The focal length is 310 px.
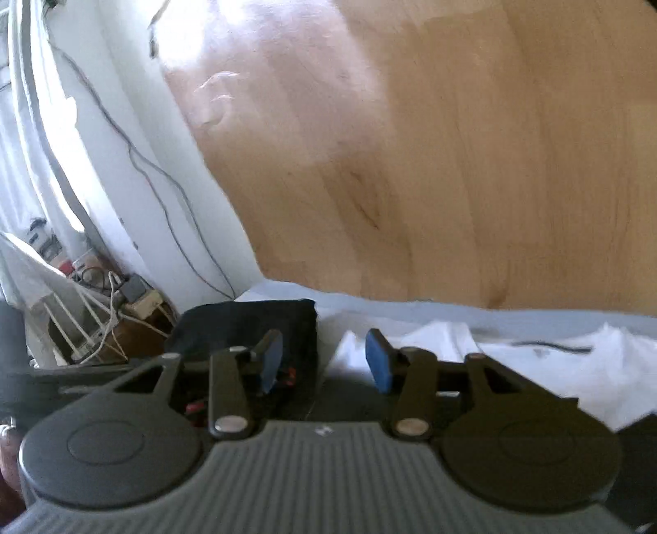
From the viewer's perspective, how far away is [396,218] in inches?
12.66

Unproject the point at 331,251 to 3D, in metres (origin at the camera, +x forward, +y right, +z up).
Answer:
(0.411, 0.002, 0.036)

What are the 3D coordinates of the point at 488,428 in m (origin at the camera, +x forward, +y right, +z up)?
(0.054, 0.034, -0.032)

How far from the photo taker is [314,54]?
250 mm

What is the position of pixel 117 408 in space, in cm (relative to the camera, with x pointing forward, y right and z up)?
(5.5, -5.1, -3.1)

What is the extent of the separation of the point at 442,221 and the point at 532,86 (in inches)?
6.37

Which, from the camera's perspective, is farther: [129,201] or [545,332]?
[129,201]

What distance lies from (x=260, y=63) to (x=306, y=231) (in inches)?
9.14

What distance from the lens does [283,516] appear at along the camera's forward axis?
37mm

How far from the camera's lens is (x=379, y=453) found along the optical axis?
0.051 meters

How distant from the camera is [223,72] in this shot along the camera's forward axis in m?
0.318

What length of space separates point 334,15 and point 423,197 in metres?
0.204

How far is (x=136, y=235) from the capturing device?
1.874 ft

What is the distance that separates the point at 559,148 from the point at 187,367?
0.280m

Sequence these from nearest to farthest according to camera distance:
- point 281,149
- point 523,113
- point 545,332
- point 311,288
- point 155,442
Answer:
point 155,442, point 523,113, point 545,332, point 281,149, point 311,288

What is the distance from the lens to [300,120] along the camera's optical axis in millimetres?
312

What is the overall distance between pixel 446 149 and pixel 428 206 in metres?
0.063

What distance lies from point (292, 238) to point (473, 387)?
0.396m

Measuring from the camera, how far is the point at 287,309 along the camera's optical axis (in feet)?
1.164

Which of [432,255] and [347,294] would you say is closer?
[432,255]

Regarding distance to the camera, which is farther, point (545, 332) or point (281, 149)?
point (281, 149)

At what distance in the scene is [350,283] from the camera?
426 mm

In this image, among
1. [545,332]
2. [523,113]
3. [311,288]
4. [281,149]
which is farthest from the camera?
[311,288]
